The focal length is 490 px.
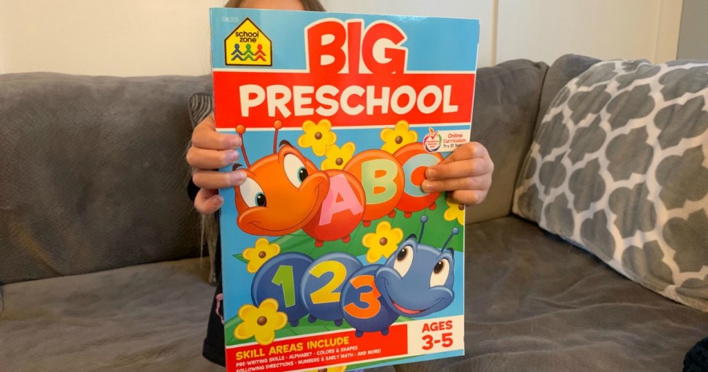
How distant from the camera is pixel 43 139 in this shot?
3.23 feet

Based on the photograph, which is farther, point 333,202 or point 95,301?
point 95,301

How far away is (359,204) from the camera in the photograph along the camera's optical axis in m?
0.56

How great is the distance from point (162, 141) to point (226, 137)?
0.62 m

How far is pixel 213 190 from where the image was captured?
58 cm

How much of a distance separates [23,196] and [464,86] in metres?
0.90

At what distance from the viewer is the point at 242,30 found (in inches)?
19.2

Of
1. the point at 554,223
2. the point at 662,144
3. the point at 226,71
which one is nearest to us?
the point at 226,71

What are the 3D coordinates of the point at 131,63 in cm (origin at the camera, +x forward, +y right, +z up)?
(127, -57, 32)

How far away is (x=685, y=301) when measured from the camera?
87cm

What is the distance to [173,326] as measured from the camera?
87 cm

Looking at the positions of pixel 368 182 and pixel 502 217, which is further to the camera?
pixel 502 217

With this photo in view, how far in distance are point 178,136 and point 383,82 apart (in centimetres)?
67

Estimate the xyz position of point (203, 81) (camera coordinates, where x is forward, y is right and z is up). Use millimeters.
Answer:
(1149, -352, 244)

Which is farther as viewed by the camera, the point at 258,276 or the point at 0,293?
the point at 0,293

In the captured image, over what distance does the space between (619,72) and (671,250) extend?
1.50 feet

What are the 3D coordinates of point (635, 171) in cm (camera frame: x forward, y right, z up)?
(98, 56, 3)

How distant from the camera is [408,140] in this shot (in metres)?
0.56

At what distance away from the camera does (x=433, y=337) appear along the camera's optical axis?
1.93 ft

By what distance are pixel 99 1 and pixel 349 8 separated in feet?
2.14

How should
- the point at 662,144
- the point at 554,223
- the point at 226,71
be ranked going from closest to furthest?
the point at 226,71, the point at 662,144, the point at 554,223

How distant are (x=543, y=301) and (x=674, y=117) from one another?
0.43 meters

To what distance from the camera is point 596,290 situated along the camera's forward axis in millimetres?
942
